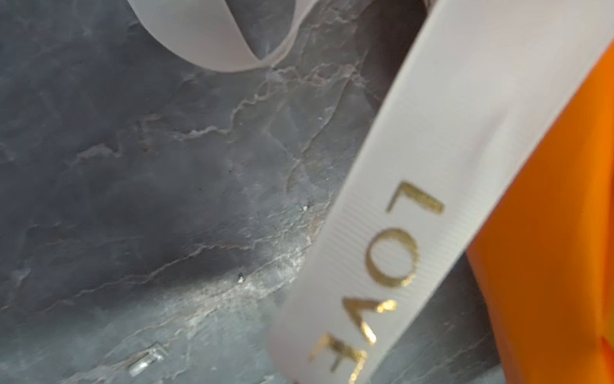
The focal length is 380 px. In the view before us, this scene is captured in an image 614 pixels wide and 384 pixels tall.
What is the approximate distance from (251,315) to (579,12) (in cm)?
12.8

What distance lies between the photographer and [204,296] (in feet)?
0.454

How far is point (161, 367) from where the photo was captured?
14.0 centimetres

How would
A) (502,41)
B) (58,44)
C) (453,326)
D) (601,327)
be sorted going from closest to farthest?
(502,41) < (601,327) < (58,44) < (453,326)

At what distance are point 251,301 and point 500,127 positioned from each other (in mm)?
110

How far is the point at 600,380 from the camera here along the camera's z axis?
3.48 inches

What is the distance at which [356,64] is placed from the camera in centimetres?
13.4

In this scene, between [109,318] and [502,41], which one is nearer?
[502,41]

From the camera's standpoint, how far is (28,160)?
0.116 metres

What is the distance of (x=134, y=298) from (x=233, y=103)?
0.071 m

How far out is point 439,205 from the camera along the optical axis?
0.061m

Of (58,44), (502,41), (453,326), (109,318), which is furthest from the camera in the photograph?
(453,326)

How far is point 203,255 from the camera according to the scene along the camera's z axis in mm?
135

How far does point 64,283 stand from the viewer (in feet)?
0.412

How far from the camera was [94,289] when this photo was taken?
0.421 ft

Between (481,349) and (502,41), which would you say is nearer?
(502,41)

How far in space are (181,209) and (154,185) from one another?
11 millimetres

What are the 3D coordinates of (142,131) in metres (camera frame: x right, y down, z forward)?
(-0.052, -0.018, 0.122)

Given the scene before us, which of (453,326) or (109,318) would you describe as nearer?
(109,318)

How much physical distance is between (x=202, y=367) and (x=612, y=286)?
13.0 centimetres

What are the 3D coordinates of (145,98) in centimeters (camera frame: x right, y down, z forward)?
(-5.0, -2.7, 12.0)

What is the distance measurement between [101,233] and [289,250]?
0.207 feet

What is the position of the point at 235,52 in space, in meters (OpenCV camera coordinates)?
(-0.023, -0.042, 0.124)
